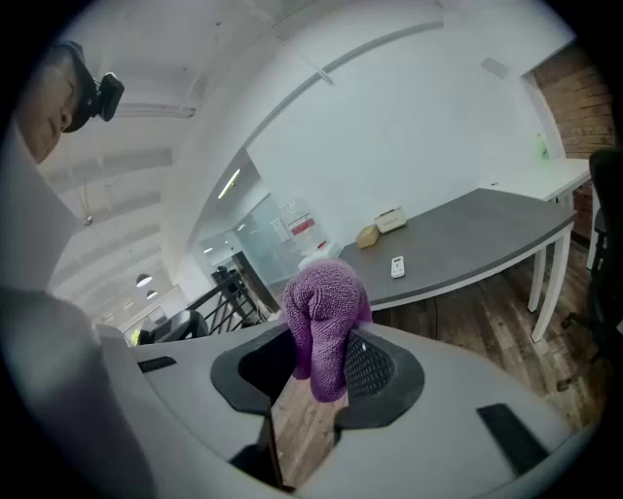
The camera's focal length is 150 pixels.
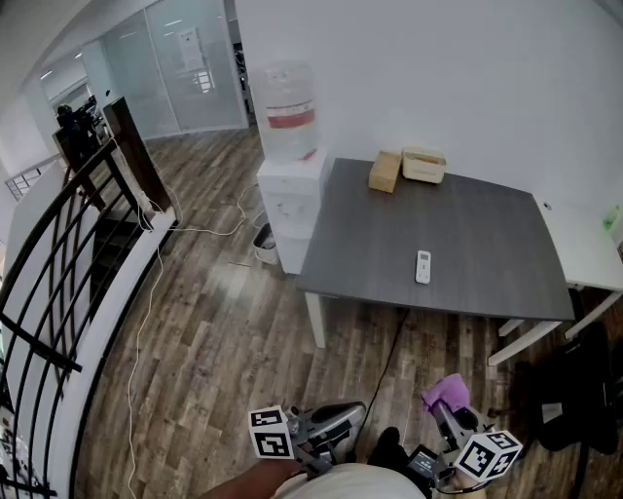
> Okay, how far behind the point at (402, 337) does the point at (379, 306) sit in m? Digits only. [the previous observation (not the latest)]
0.362
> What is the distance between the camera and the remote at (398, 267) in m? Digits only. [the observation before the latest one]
0.520
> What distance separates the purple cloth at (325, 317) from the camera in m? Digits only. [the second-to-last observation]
0.081
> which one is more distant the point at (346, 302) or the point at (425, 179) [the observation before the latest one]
point at (425, 179)
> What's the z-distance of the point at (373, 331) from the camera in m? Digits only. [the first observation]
0.077
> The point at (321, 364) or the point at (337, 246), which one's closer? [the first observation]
point at (321, 364)
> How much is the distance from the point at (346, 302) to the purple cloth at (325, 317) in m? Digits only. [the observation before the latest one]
0.015
